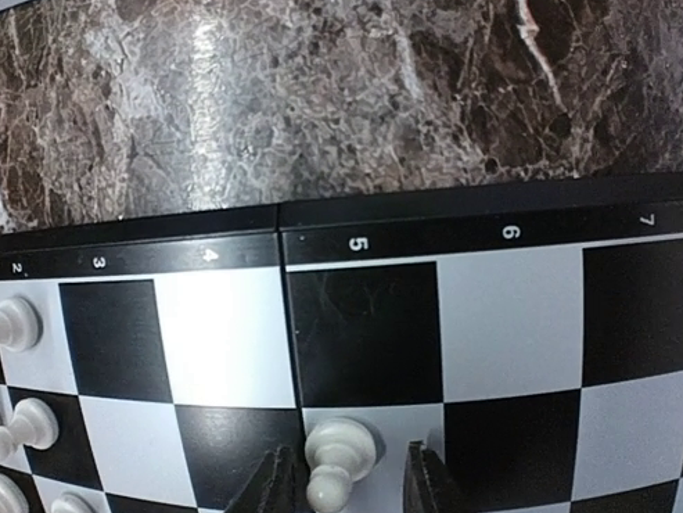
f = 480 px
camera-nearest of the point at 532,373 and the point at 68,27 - the point at 532,373
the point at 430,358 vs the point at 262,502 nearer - the point at 262,502
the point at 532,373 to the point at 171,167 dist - 102 mm
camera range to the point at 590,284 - 92 mm
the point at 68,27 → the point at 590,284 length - 161 mm
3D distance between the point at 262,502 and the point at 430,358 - 46 mm
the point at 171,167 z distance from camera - 119 mm
